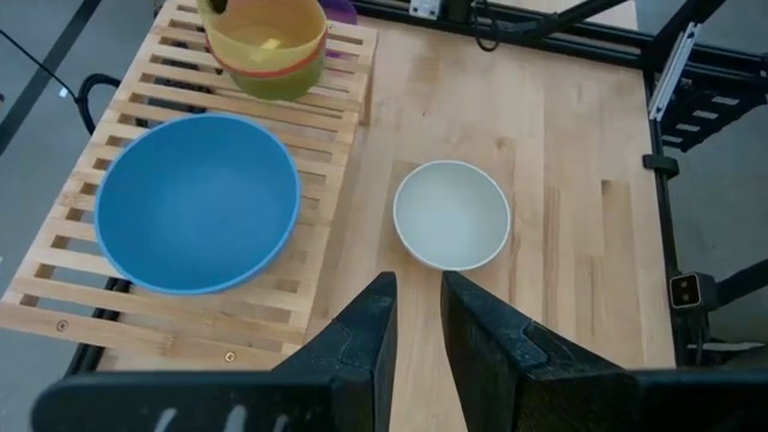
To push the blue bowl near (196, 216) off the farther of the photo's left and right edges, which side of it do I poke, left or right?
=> left
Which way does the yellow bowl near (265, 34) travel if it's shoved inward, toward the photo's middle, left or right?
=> right
